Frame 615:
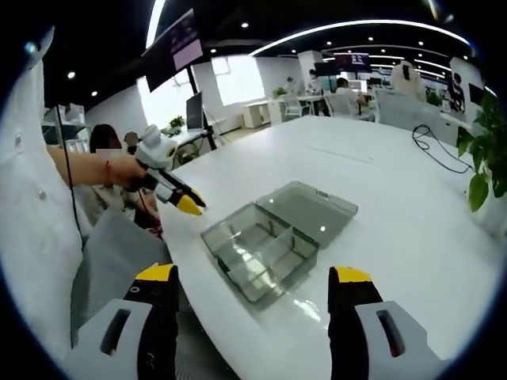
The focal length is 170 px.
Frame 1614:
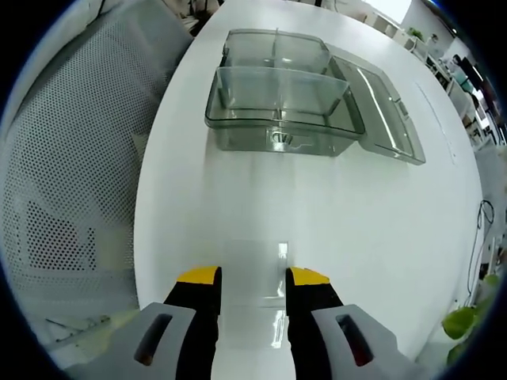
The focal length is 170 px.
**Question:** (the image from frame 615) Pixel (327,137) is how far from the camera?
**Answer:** 0.662 meters, roughly.

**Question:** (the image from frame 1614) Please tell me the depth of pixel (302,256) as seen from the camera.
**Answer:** I'd estimate 0.123 meters.

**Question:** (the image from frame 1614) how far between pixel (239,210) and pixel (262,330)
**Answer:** Around 0.107 meters, point to point.

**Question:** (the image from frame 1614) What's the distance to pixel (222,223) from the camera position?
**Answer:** Depth: 0.128 meters.

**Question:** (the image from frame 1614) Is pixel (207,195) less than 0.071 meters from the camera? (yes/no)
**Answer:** No

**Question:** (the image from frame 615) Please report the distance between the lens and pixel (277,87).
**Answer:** Depth: 5.232 meters.

